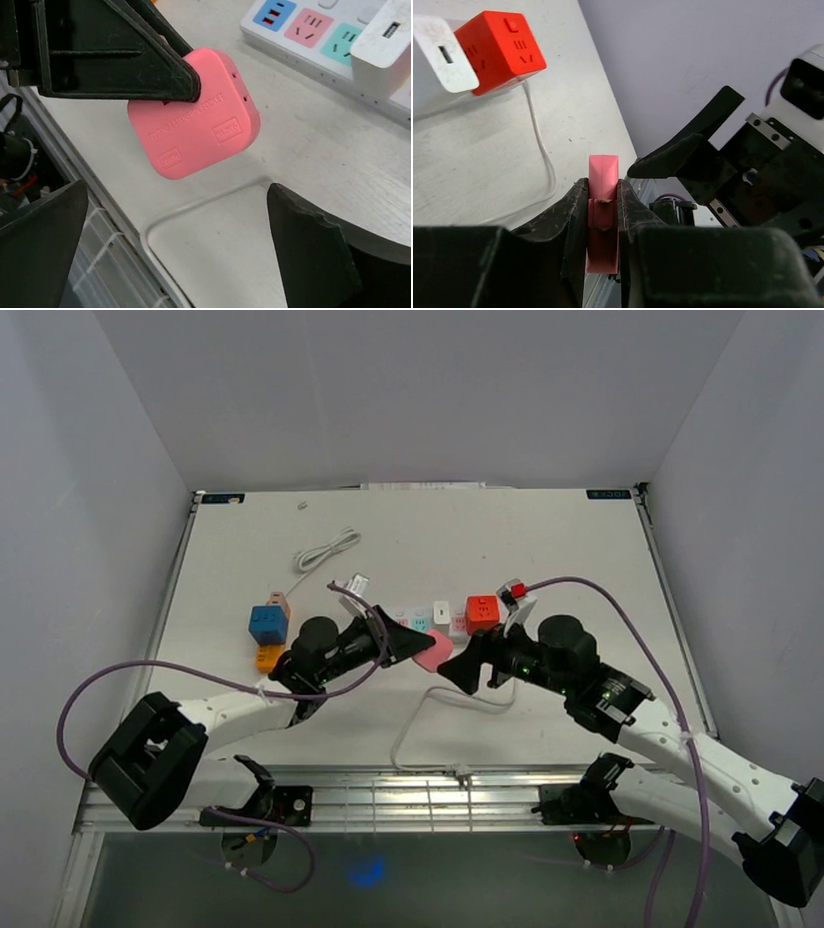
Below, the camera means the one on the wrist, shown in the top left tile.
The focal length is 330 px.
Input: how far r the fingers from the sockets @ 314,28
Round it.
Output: About 24 centimeters straight-line.
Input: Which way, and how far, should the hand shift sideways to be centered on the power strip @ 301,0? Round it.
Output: 11 centimeters to the right, more or less.
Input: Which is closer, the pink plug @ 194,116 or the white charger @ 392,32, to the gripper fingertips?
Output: The pink plug is closer.
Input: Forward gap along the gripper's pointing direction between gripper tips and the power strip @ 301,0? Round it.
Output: 24 centimeters from the fingertips.
